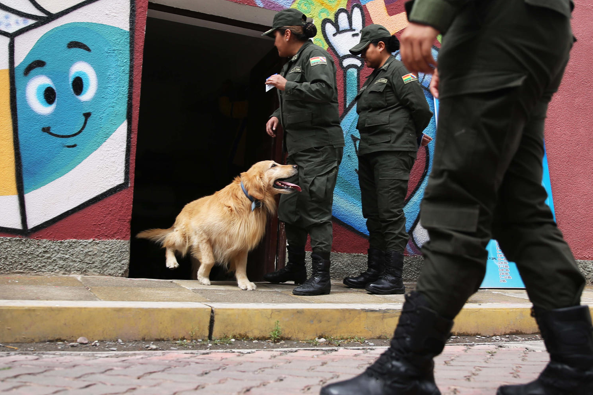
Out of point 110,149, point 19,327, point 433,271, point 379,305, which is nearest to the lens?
point 433,271

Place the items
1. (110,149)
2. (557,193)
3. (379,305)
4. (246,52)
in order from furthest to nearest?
(246,52)
(557,193)
(110,149)
(379,305)

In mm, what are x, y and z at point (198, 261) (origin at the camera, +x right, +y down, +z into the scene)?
(-895, 581, 4815)

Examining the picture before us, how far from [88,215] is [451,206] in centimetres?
335

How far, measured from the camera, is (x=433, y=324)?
1.59 metres

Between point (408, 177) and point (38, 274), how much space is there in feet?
9.78

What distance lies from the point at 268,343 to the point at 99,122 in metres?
2.38

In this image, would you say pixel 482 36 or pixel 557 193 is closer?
pixel 482 36

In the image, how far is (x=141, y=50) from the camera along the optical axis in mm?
4452

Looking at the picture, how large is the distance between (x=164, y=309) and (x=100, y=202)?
1.68 meters

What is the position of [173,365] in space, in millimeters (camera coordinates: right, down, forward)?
(-521, 713, 2241)

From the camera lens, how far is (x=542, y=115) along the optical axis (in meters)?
1.81

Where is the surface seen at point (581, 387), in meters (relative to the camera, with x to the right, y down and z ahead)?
(0.86, 0.57, 1.66)

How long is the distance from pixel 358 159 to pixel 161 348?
240 cm

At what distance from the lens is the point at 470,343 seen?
3.37 metres

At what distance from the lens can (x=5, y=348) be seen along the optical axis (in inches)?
99.1

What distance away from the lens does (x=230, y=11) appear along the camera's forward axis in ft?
16.1

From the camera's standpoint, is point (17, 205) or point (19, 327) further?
point (17, 205)

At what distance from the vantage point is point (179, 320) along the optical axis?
2.93 meters

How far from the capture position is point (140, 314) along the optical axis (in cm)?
287

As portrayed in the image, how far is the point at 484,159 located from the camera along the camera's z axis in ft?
5.21

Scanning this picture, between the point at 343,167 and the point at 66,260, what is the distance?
2601mm

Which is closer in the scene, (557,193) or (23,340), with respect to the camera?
(23,340)
